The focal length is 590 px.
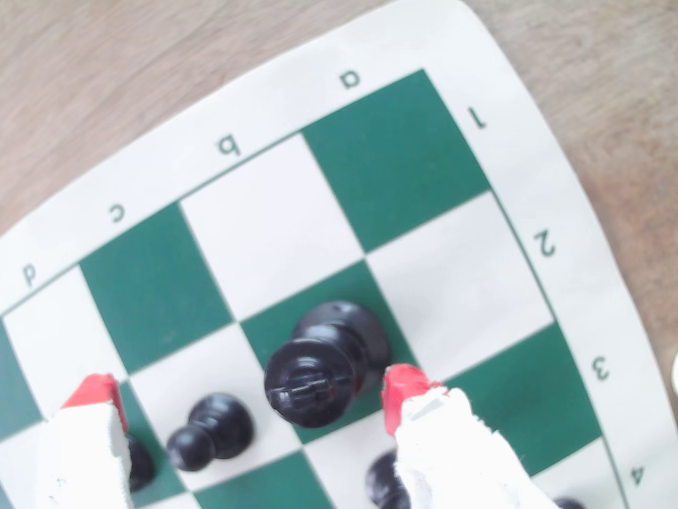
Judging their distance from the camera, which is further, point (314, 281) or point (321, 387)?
point (314, 281)

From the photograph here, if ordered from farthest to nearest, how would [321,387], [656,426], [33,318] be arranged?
[33,318], [656,426], [321,387]

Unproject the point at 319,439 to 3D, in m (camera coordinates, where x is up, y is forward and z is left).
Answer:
(-0.049, 0.147, 0.005)

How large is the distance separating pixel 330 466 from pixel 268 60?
0.366ft

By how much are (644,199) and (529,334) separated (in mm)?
51

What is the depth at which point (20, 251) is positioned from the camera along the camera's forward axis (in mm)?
159

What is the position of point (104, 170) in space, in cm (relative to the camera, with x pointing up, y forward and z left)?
(2.5, 15.6, 6.8)

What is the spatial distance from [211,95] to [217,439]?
9.2cm

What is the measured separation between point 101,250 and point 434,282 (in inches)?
3.65

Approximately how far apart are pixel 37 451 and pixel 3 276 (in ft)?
0.19

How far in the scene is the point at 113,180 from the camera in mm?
156

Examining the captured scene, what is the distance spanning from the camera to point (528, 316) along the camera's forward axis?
14.2 cm

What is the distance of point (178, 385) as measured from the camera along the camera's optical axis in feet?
0.50

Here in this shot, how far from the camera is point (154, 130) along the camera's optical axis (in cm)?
15.5

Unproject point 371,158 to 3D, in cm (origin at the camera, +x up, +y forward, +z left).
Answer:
(2.5, 14.8, -0.8)

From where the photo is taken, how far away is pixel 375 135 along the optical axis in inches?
5.82

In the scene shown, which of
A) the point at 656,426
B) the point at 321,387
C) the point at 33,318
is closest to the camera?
the point at 321,387

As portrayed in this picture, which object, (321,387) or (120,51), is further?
(120,51)

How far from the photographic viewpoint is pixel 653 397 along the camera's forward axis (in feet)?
0.45

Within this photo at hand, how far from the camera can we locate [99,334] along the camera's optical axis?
6.08 inches

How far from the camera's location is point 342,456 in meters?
0.15

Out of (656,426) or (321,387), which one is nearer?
(321,387)

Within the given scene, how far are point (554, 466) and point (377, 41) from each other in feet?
0.41
